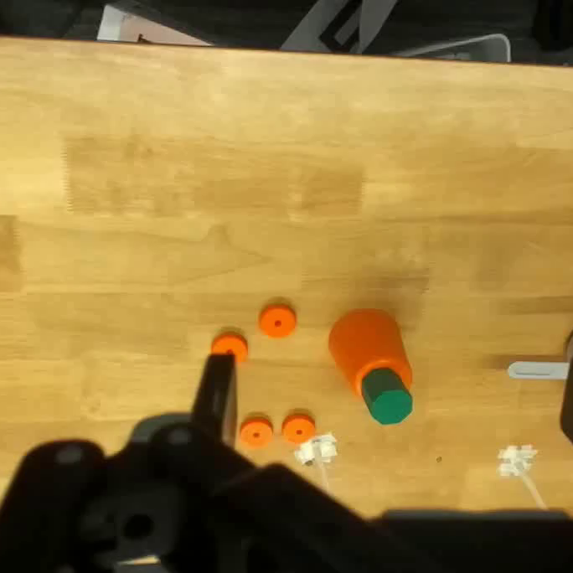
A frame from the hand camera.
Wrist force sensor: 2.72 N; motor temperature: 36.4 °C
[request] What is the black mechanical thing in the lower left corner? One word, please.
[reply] Gripper
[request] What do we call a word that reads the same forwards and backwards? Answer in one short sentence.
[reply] It is called a palindrome.
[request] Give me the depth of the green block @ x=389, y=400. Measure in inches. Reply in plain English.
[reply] Roughly 21.0 inches.
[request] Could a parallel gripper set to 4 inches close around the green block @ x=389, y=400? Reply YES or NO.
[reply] YES
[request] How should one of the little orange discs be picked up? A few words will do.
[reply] Pinch it gently by the rim
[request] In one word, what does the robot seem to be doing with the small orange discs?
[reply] Grasping
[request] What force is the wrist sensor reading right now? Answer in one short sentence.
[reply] The wrist force sensor reads 2.72 N.
